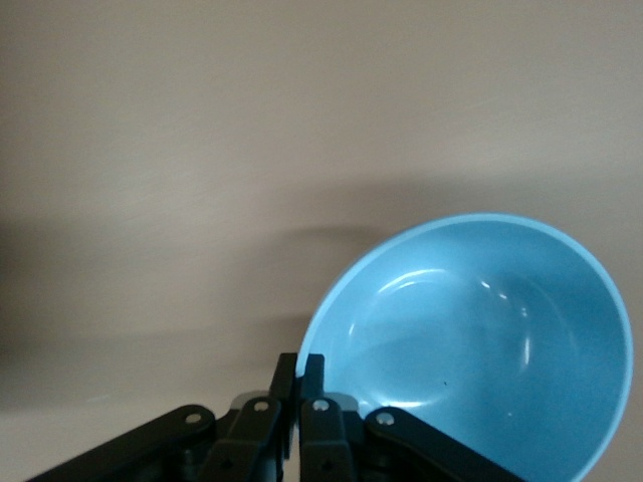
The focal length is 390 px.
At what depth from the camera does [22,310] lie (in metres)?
0.205

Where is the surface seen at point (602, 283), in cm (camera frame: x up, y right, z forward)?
(-1.4, 10.5, 14.5)

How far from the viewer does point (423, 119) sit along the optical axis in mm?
201

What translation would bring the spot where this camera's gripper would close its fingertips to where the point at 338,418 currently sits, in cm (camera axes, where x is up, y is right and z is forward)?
(1.1, 1.4, -5.0)

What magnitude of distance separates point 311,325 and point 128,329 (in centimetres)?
12.2

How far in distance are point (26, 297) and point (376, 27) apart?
230 millimetres

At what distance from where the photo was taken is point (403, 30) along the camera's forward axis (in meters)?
0.195

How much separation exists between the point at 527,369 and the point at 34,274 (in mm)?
251

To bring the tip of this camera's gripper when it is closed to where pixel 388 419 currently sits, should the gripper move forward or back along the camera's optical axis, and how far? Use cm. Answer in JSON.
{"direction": "back", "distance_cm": 5.3}

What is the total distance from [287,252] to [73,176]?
0.381ft

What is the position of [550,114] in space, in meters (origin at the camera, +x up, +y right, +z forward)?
(0.069, 0.119, 0.203)

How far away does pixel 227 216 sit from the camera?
203 millimetres

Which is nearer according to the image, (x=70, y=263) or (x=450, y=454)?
(x=450, y=454)

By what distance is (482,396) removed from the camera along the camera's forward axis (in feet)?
0.598

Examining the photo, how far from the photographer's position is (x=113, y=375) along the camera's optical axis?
0.692 ft

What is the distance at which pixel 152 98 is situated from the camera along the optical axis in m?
0.195

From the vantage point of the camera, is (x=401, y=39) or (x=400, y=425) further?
(x=401, y=39)

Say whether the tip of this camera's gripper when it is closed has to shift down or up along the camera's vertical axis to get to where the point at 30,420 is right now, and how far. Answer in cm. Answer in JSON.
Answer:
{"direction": "down", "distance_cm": 3.4}

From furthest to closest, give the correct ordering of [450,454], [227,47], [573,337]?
[227,47] → [573,337] → [450,454]

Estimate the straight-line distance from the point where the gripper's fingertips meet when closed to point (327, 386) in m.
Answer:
0.014

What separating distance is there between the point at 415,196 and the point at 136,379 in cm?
18.1

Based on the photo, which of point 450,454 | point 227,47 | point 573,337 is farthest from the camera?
point 227,47

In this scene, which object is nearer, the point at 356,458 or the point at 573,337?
the point at 356,458

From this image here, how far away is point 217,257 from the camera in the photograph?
20.5cm

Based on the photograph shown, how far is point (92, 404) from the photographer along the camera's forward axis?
21.3 cm

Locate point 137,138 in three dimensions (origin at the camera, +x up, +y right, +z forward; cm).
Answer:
(5.5, -9.5, 19.7)

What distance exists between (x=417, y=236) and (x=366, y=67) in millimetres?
96
